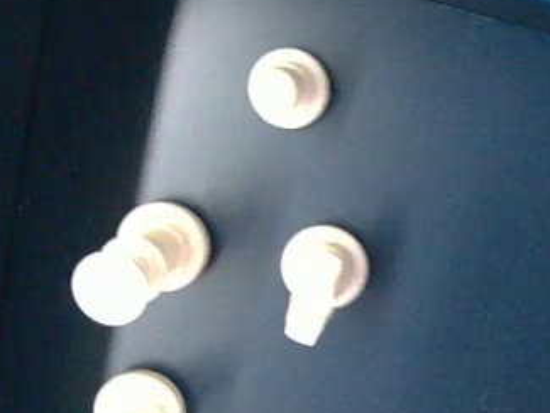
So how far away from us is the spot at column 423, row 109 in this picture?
15.0 cm.
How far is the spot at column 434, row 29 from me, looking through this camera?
14.8 cm.
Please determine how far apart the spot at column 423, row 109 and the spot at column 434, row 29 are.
1.6 cm.
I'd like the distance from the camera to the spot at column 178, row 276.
15.5 cm.
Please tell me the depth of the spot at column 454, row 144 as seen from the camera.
15.0 cm.
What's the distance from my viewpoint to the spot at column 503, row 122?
14.8 cm.
